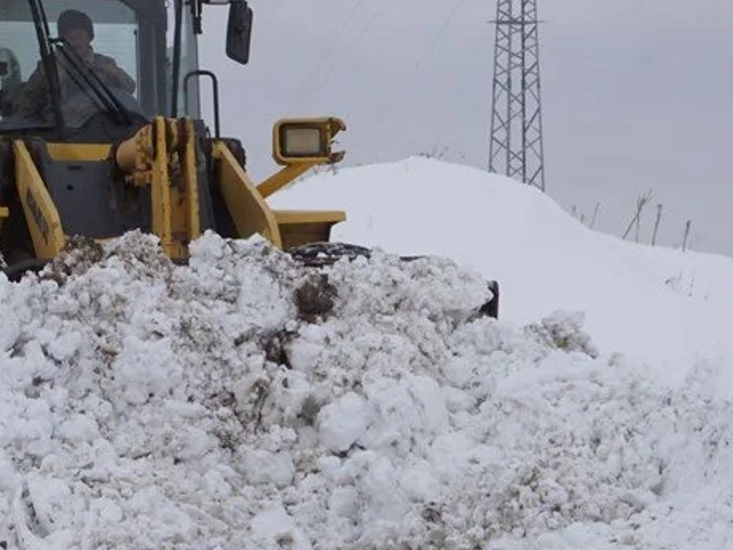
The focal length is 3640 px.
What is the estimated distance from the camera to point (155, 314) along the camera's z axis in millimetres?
18556

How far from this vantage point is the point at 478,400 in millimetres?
19048

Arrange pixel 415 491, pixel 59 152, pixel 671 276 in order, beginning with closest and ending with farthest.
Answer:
pixel 415 491, pixel 59 152, pixel 671 276

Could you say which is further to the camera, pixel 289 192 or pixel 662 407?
pixel 289 192

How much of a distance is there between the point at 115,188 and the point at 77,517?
21.2ft

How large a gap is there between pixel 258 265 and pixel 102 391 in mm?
1553

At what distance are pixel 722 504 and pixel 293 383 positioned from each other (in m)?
2.87

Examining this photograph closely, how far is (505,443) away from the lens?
18.2 meters

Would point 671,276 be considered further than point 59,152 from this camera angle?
Yes

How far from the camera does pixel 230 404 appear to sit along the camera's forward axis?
18.3 m

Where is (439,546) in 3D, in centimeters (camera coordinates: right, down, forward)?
(34, 127, 1704)

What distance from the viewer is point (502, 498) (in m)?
17.4

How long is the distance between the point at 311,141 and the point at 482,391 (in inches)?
205

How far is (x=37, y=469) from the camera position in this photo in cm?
1681

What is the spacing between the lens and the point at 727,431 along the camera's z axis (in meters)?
17.2

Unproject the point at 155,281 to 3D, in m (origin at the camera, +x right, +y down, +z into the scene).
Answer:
(-1.10, 0.03, 19.02)

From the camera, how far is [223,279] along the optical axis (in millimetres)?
19393

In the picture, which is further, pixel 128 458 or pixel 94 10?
pixel 94 10

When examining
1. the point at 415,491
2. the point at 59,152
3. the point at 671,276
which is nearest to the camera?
the point at 415,491

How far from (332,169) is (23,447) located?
38.2m

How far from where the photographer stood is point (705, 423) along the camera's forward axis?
17.7 metres

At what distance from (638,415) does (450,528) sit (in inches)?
71.1

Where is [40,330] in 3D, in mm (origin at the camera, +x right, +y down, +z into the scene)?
(-1646, 282, 18352)
